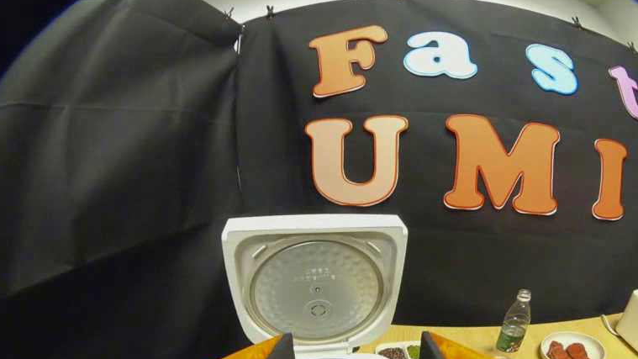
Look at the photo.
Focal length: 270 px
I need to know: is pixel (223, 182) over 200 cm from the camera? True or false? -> false
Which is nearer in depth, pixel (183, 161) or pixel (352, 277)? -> Pixel (352, 277) is the nearer one.
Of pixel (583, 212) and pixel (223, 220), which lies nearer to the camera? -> Should be pixel (583, 212).
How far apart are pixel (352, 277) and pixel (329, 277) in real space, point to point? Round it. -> I'd say 3 cm.
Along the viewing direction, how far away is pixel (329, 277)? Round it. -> It's about 34 cm away.
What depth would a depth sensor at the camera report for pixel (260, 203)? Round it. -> About 106 cm.
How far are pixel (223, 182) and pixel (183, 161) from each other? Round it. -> Best guess: 22 cm.
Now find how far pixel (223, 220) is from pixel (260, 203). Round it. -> About 17 cm, straight-line.
